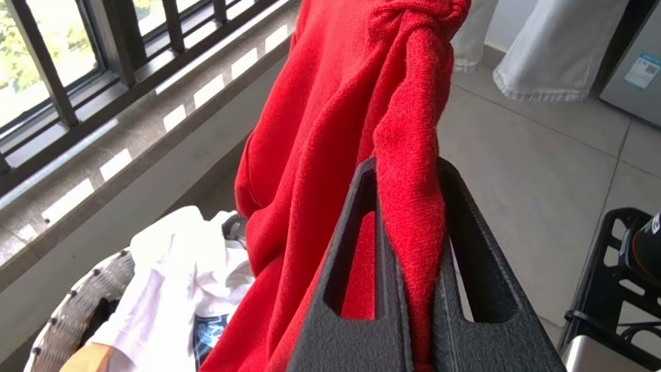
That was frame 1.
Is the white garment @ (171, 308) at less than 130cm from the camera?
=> Yes
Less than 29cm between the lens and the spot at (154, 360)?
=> No
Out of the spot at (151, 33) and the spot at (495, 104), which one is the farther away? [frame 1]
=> The spot at (495, 104).
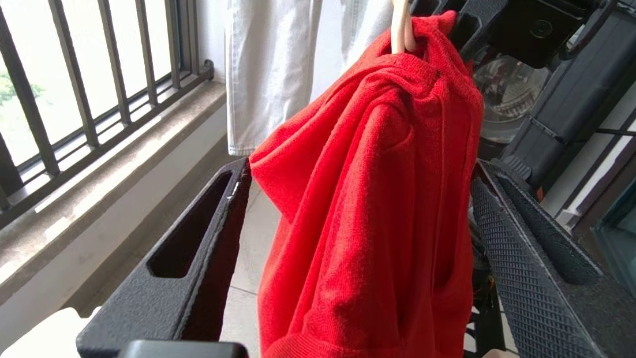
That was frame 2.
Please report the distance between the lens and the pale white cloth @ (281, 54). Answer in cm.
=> It's 80.1cm away.
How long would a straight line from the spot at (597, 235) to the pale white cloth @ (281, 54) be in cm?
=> Best guess: 138.2cm.
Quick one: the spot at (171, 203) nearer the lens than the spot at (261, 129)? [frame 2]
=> No
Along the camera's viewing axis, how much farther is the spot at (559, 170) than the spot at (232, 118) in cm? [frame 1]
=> Estimated 21.0cm.
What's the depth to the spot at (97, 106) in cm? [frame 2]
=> 102.1cm.
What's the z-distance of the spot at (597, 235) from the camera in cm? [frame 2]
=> Depth: 139.6cm.
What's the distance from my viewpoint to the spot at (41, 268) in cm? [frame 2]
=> Estimated at 79.3cm.
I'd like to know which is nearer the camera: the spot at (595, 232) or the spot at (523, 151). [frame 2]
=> That would be the spot at (523, 151).
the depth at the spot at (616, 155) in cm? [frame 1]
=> Around 140.0cm.
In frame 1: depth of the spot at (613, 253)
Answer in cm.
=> The depth is 62.9cm.
